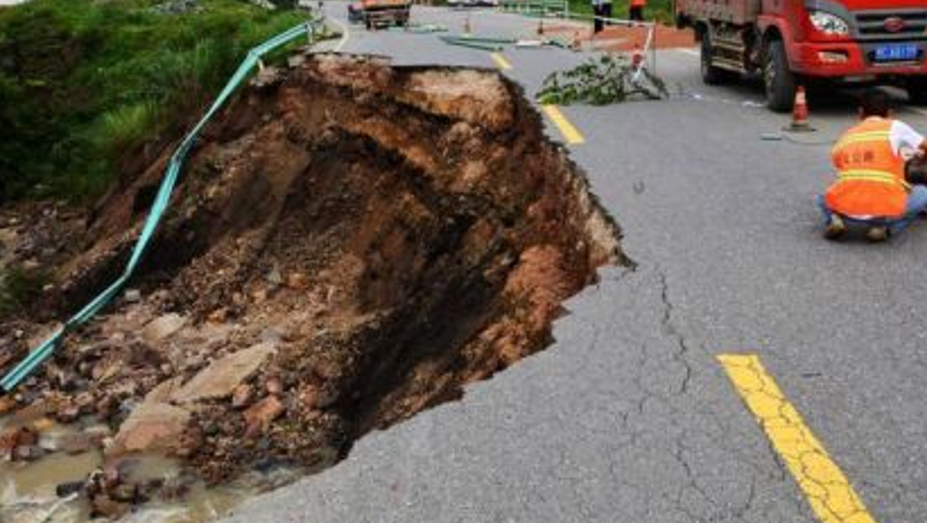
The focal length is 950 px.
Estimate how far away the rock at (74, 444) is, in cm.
840.2
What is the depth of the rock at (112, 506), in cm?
683.0
